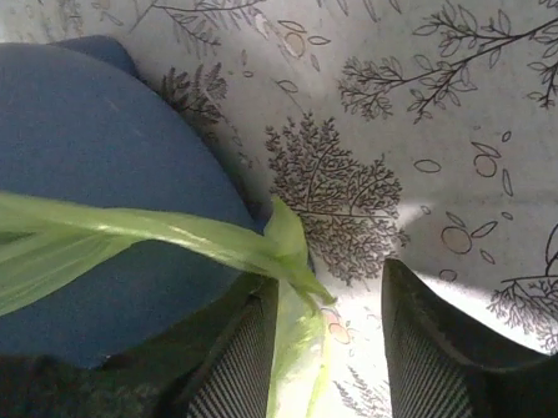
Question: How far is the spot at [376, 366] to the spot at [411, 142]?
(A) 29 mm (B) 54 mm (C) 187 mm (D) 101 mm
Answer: D

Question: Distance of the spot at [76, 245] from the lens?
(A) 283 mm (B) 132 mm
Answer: B

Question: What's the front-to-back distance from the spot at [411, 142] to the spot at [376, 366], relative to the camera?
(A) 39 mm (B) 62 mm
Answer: B

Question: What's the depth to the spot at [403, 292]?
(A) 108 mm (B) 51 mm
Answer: A

